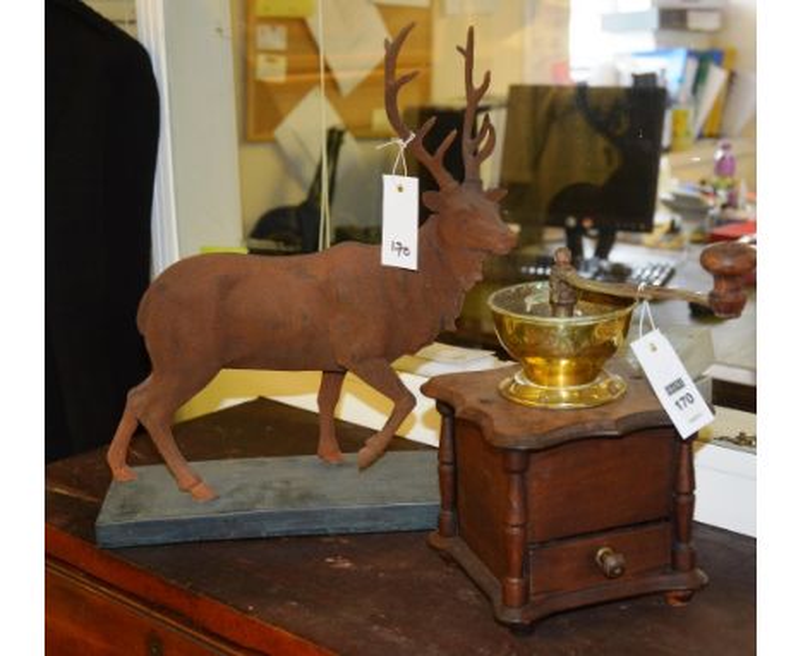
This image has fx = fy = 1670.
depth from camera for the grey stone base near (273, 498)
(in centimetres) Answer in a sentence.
The z-distance from the camera to the grey stone base near (273, 498) is 111.1 centimeters.
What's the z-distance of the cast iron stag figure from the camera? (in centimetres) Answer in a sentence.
The camera is separated from the cast iron stag figure by 108.0 centimeters.
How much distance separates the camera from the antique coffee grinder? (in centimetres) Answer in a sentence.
Judging by eye, the antique coffee grinder is 96.8 centimeters from the camera.
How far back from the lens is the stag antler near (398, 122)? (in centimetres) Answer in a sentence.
The stag antler near (398, 122) has a depth from the camera of 105.3 centimeters.
